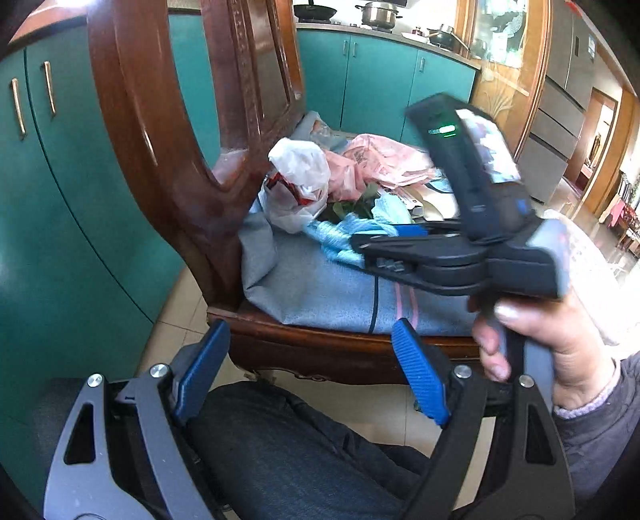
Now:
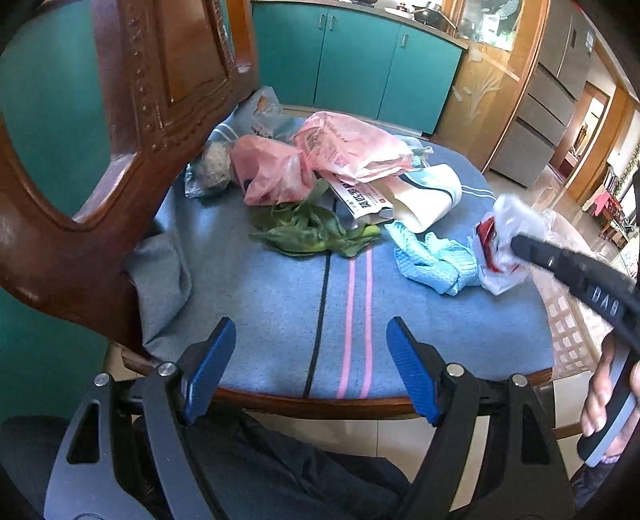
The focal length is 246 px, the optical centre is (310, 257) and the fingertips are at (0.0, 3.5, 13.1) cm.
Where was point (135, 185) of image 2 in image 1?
[246, 172]
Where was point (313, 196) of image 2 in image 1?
[366, 196]
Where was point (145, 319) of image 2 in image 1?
[247, 271]
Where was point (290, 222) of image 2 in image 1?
[349, 215]
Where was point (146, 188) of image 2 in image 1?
[252, 176]
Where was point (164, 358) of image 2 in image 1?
[257, 303]
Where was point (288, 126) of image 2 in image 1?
[341, 145]
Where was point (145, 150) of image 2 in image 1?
[251, 150]
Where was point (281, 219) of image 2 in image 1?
[341, 212]
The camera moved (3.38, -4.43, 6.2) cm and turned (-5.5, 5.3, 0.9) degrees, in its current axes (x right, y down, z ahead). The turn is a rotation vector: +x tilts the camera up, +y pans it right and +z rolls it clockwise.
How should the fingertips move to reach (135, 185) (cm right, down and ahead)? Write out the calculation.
Same point in image 1: (246, 172)
Lens distortion: too large to triangulate
Depth ≈ 11.4 cm
Right of the camera ≈ -10.4 cm
Down from the camera ≈ -4.3 cm
From the fingertips = (right, down, depth) - fingertips = (-10.4, -4.3, 11.4) - (0.0, 3.5, 13.1) = (-10.4, -7.8, -1.7) cm
Between the fingers? no
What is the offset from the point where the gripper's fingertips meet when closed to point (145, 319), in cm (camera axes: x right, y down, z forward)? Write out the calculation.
Same point in image 1: (247, 271)
Lens distortion: too large to triangulate
Depth ≈ 12.0 cm
Right of the camera ≈ -9.9 cm
Down from the camera ≈ 3.7 cm
From the fingertips = (right, down, depth) - fingertips = (-9.9, 3.7, 12.0) - (0.0, 3.5, 13.1) = (-9.9, 0.2, -1.1) cm
Between the fingers? no
